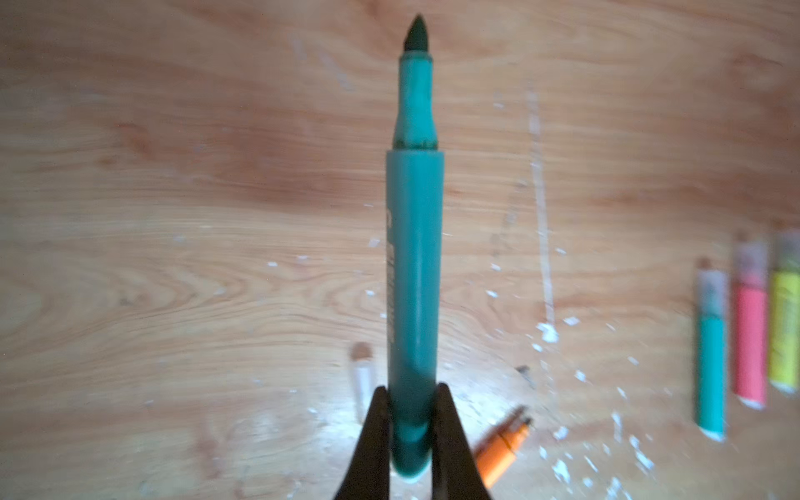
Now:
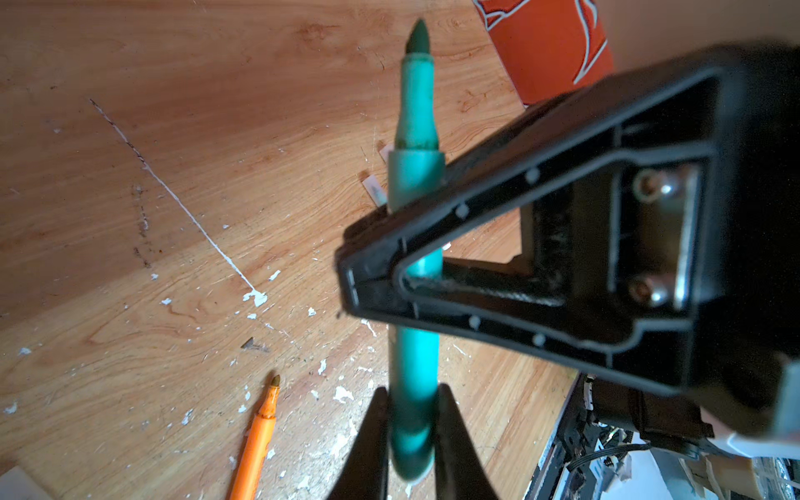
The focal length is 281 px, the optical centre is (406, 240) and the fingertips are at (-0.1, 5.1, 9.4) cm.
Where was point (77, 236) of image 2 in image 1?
[469, 205]
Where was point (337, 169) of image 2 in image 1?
[680, 241]
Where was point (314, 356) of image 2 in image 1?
[559, 418]
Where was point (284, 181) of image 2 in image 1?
[627, 230]
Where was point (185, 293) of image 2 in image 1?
[505, 295]
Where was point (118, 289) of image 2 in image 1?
[470, 263]
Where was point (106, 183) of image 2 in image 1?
[504, 167]
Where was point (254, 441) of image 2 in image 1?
[494, 461]
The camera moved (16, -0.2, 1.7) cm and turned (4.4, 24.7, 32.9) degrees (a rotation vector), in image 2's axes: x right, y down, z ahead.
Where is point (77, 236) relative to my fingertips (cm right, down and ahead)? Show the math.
Match in image 1: (469, 205)
Lens distortion: small
Without the rotation = (469, 205) rotated by (-4.4, -24.7, -32.9) degrees = (329, 232)
Parallax in x = 329 − 77 = 252 px
Pixels from centre = 329 − 406 = -77 px
Depth = (focal length × move right − pixels from centre × move ahead) / parallax = (281 × 16 − (-77) × 1.7) / 252 = (4496 − (-130.9)) / 252 = 4626.9 / 252 = 18.4 cm
Right of the camera = (x − centre x) × depth / focal length = (77 − 406) × 18.4 / 281 = -21.5 cm
Down from the camera = (y − centre y) × depth / focal length = (236 − 240) × 18.4 / 281 = -0.3 cm
Offset = (right, down, depth) − fingertips = (-21.5, -0.3, 18.4) − (-0.1, 5.1, 9.4) = (-21.4, -5.4, 9.0) cm
Is that point where the fingertips would close? no
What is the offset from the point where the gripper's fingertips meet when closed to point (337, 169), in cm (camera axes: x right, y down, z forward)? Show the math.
Match in image 1: (680, 241)
Lens distortion: small
Without the rotation = (680, 241) rotated by (-4.4, -24.7, -32.9) degrees = (484, 175)
Parallax in x = 484 − 337 = 147 px
Pixels from centre = 484 − 406 = 78 px
Depth = (focal length × move right − pixels from centre × move ahead) / parallax = (281 × 16 − 78 × 1.7) / 147 = (4496 − 132.6) / 147 = 4363.4 / 147 = 29.7 cm
Right of the camera ≈ -7.3 cm
Down from the camera ≈ -7.0 cm
Offset = (right, down, depth) − fingertips = (-7.3, -7.0, 29.7) − (-0.1, 5.1, 9.4) = (-7.2, -12.1, 20.3) cm
Is that point where the fingertips would close? no
